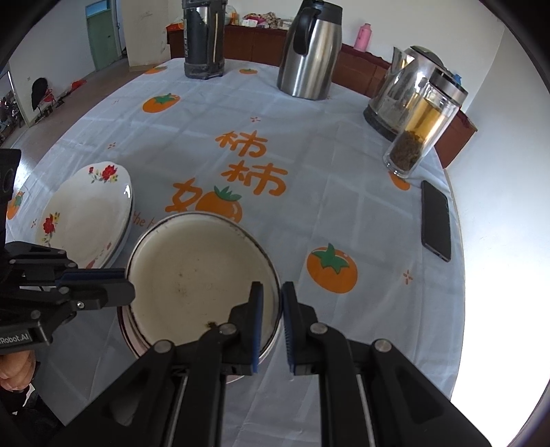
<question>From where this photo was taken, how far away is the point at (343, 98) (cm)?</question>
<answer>45.3 cm</answer>
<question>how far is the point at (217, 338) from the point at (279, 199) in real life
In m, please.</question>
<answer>0.210 m</answer>
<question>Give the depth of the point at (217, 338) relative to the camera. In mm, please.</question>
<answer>72 mm</answer>
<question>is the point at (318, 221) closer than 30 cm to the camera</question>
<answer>yes</answer>
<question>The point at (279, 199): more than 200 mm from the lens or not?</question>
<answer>yes</answer>
